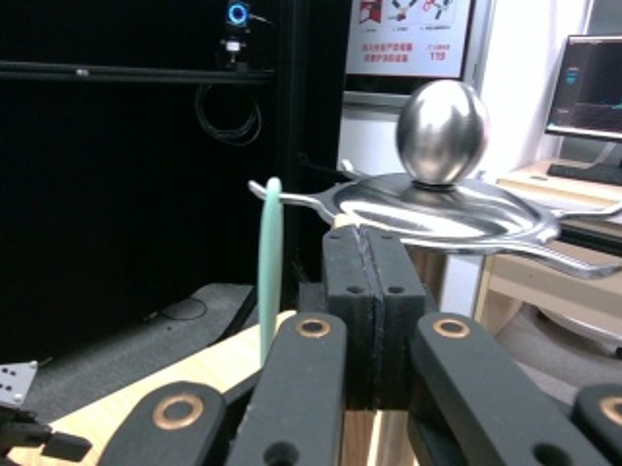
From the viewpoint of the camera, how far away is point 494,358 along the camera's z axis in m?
0.062

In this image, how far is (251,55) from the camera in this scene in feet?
4.956

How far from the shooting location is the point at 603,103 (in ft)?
4.845

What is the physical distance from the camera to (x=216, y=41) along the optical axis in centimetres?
149.4

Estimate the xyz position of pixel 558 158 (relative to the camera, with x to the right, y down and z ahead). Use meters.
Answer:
(1.137, -0.343, 1.896)

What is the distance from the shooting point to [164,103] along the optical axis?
145.0 cm

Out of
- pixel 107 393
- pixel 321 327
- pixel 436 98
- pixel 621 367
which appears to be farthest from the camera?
pixel 621 367

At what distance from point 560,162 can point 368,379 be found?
190.2cm

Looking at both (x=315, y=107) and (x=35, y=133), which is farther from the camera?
(x=315, y=107)

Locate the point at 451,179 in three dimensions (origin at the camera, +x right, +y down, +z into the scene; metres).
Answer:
(0.049, -0.019, 0.147)

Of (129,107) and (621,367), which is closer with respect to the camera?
(129,107)

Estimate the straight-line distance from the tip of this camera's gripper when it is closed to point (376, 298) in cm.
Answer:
3.3

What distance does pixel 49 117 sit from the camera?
121.5cm

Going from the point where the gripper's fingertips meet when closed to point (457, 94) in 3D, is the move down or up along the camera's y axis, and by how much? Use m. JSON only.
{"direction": "up", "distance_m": 0.052}

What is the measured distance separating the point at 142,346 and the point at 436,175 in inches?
68.51

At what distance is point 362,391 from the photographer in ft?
0.272

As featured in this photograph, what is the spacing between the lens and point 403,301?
0.258 feet

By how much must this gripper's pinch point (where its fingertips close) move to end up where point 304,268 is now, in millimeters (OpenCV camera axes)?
(-39, 148, 1711)

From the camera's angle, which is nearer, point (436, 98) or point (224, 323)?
point (436, 98)

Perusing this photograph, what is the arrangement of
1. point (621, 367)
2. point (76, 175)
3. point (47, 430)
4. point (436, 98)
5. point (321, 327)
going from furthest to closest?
point (621, 367), point (76, 175), point (47, 430), point (436, 98), point (321, 327)

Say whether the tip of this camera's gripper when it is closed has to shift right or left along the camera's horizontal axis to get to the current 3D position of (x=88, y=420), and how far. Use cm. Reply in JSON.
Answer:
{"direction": "left", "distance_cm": 30.3}

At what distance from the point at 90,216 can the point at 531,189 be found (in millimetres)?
1431

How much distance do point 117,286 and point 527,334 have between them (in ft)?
5.585

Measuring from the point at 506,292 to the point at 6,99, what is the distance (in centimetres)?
165.6

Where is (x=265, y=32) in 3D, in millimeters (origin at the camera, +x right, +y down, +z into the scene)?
(-162, -721, 1513)

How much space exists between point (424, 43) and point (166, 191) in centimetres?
106.4

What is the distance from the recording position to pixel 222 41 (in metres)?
1.474
